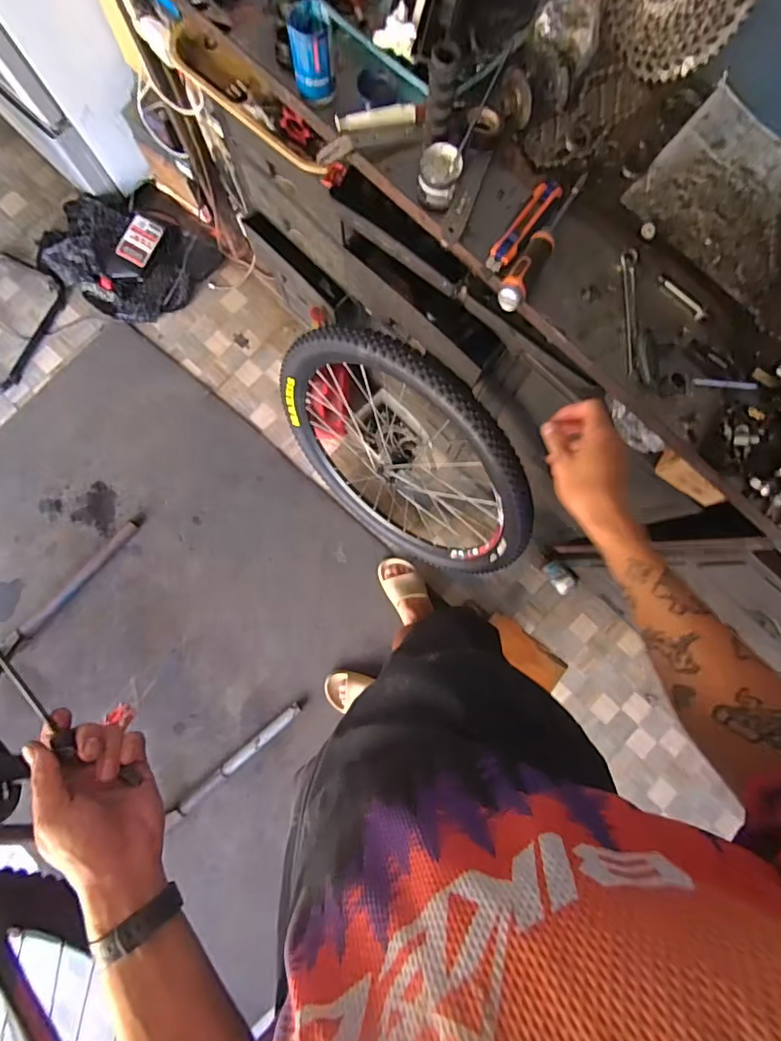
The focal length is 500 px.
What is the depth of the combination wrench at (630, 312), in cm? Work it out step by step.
Edge pixels: (630, 248), (629, 375)
Real span parallel to the image plane ≈ 16.5 cm
Span in pixels = √((630 − 629)² + (375 − 248)²) = 127 px
Distance = focal length × real span ÷ span in pixels = 500 × 16.5 ÷ 127 = 65.0 cm
